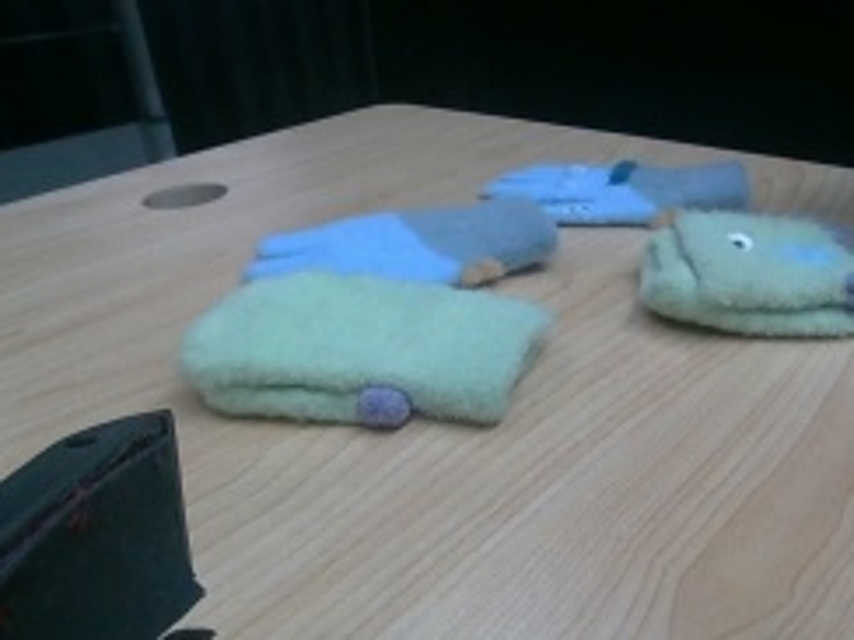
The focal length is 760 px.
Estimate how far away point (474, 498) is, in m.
0.207
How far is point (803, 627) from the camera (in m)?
0.166
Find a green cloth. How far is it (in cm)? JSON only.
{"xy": [309, 340], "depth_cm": 24.3}
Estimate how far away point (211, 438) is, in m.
0.237
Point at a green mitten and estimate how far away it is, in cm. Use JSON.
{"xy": [757, 274], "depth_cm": 26.9}
